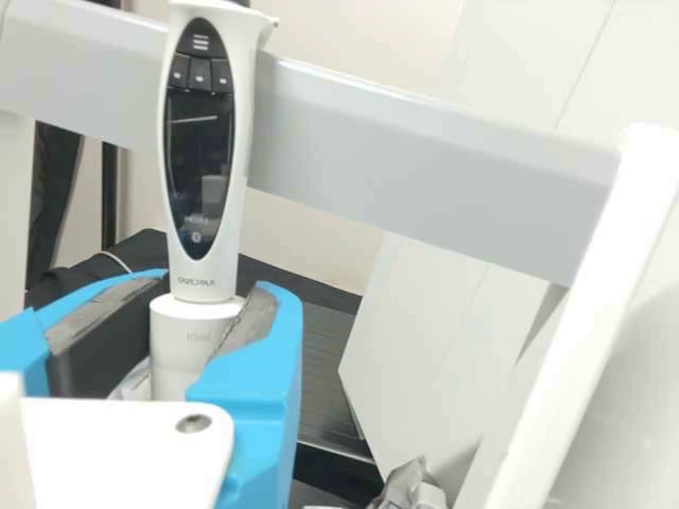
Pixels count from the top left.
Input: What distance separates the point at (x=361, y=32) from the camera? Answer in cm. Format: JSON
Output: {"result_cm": 93.4}
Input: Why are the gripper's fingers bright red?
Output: They aren't red; the gripper's fingers are bright blue with dark grey pads.
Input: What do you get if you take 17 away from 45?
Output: Taking 17 away from 45 leaves 28.
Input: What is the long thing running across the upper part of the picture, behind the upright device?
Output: It is a light grey beam or bar that slopes down to the right.
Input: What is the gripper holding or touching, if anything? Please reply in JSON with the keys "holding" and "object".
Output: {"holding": true, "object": "white electronic pipette"}
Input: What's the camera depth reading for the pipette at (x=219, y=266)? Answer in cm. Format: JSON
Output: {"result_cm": 12.6}
